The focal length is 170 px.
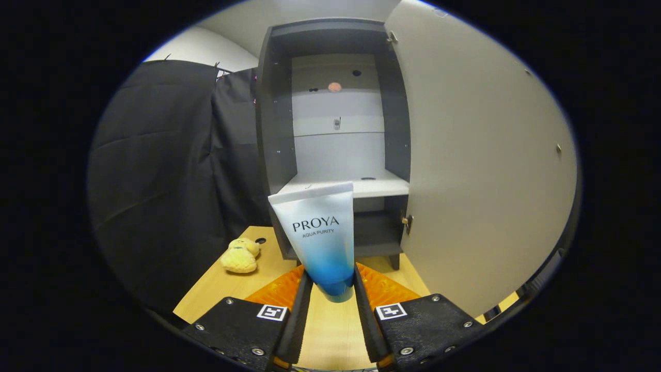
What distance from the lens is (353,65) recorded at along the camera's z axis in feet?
1.68

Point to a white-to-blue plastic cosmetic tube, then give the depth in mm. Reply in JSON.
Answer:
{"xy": [321, 235], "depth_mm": 96}

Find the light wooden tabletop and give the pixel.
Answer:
[330, 330]

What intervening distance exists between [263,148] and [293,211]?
30.4cm

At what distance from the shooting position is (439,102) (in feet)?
0.71

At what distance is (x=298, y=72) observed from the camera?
0.52m

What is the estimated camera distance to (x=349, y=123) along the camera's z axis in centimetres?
59.2

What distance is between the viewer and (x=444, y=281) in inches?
8.49

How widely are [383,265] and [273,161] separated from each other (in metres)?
0.52

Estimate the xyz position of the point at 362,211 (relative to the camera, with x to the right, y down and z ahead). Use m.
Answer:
(0.113, 0.110, 0.674)

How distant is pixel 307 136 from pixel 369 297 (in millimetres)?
616

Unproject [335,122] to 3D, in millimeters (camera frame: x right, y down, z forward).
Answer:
(0, -286, 590)

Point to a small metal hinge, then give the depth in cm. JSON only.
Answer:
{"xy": [407, 222], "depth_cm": 40.7}

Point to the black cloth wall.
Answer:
[165, 181]

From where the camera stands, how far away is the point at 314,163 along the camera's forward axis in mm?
628

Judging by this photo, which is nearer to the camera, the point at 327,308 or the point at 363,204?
the point at 327,308

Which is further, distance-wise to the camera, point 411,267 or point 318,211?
point 411,267

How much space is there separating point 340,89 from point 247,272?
86.2 centimetres

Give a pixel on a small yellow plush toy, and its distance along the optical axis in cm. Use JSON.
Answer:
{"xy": [240, 254], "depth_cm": 46.5}

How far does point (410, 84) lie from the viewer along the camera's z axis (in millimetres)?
291

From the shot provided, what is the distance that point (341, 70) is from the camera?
1.709 feet

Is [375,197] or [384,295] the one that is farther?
[375,197]

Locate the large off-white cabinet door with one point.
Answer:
(480, 170)
